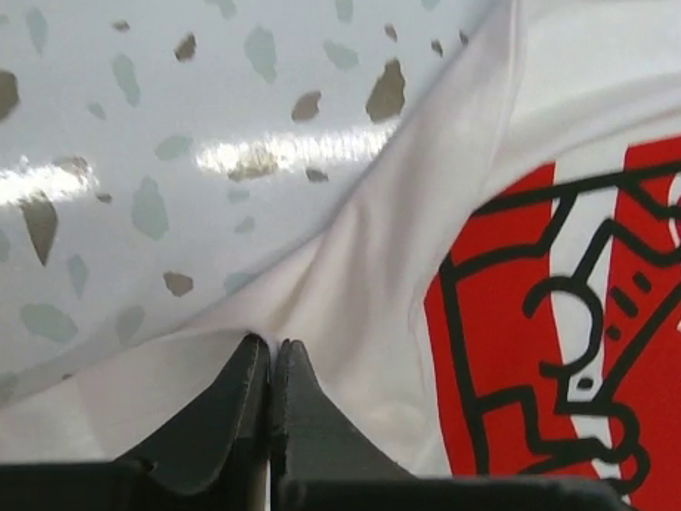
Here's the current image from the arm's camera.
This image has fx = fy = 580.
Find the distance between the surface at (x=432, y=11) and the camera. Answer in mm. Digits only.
225
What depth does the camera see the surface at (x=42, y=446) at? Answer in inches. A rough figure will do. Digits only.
8
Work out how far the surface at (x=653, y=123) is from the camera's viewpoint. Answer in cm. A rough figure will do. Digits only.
25
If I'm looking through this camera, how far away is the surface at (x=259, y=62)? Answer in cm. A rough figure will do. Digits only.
21
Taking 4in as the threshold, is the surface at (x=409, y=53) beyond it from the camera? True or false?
True
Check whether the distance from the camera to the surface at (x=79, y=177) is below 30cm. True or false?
True
